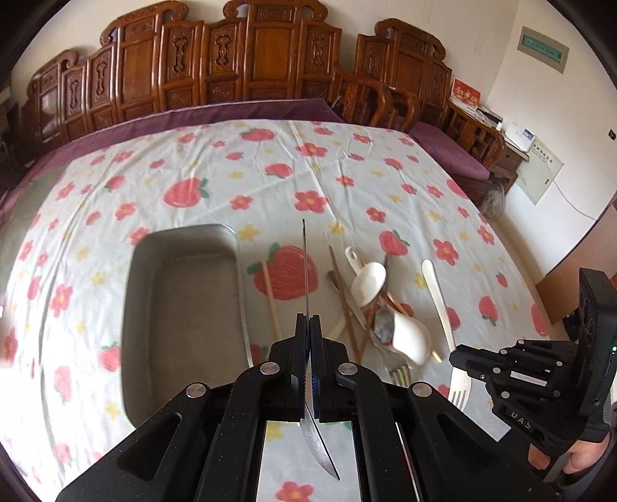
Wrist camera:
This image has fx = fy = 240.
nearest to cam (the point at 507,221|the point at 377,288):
The point at 377,288
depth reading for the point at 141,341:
19.2 cm
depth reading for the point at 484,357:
14.8 cm
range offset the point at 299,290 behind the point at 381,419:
22.0 cm
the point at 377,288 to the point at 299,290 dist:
9.3 cm
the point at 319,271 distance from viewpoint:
29.6 cm
